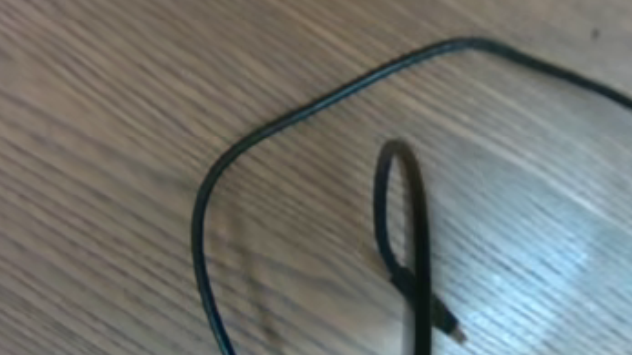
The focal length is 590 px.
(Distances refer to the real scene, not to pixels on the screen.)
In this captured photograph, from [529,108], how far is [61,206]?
210 millimetres

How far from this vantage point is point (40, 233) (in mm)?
280

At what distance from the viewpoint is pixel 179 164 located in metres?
0.273

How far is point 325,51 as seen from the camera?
0.267 meters

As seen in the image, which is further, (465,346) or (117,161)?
(117,161)

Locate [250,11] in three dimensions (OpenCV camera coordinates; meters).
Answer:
(-0.027, -0.071, 0.272)

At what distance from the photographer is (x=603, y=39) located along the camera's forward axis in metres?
0.251

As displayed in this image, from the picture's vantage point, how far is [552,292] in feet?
0.819

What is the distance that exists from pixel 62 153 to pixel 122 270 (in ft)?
0.186

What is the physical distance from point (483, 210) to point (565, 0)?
0.099 m

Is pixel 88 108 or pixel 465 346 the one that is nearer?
pixel 465 346

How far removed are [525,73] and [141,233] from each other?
18.3 centimetres

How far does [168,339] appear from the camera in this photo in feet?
0.889

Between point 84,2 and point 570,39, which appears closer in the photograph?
point 570,39

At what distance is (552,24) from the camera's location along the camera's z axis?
255 millimetres

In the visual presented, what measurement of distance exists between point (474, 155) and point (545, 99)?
4.0 cm

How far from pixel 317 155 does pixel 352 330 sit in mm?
79

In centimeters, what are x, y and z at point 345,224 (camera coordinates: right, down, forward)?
(1.3, 2.1, 26.3)

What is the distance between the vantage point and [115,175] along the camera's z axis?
27.7 cm

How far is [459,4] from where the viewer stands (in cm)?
26.0

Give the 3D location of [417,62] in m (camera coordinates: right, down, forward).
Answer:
(0.045, -0.050, 0.262)
